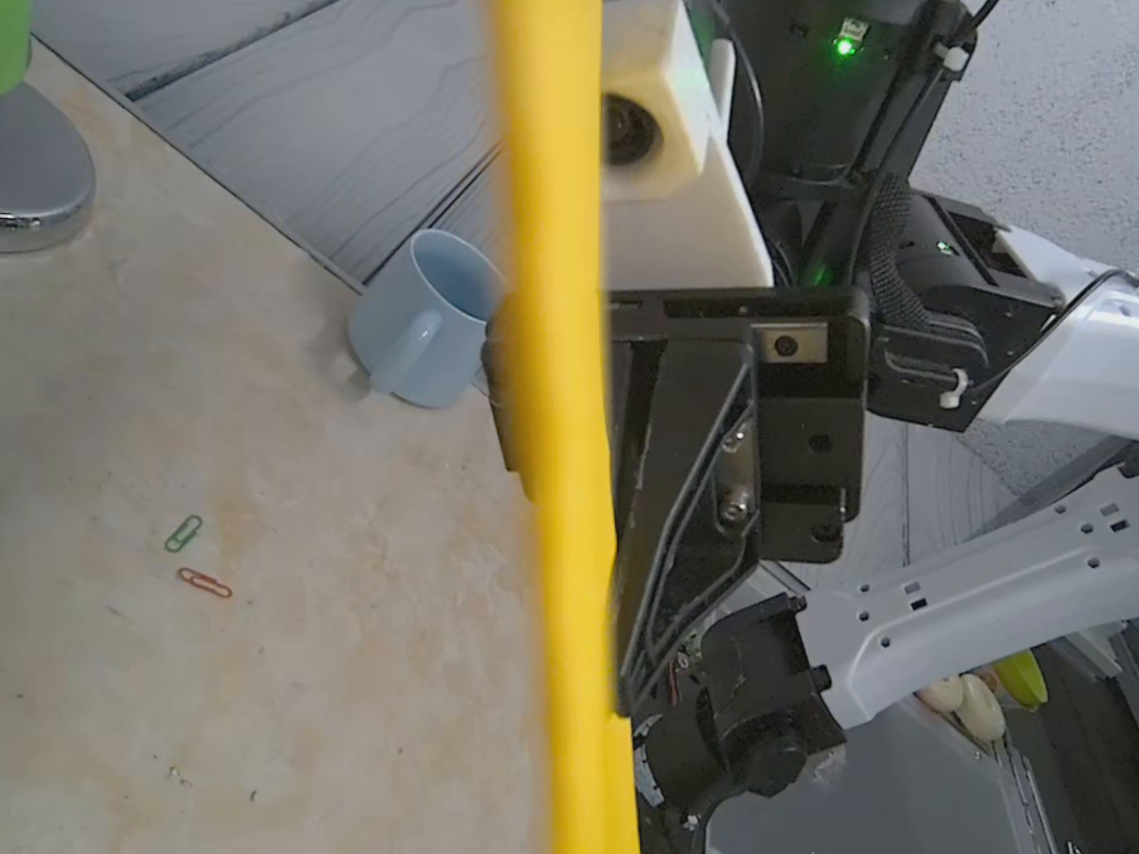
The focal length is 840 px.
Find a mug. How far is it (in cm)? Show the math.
Location: (416, 326)
Edges: (394, 395), (451, 234)
Size in pixels = sqrt((451 - 394)^2 + (395 - 234)^2) = 171 px
Actual size ≈ 11.8 cm
Depth = focal length * actual size / size in pixels = 840 * 11.8 / 171 = 58.0 cm
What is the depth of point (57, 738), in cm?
35.1
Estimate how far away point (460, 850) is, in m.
0.44
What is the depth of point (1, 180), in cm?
47.6
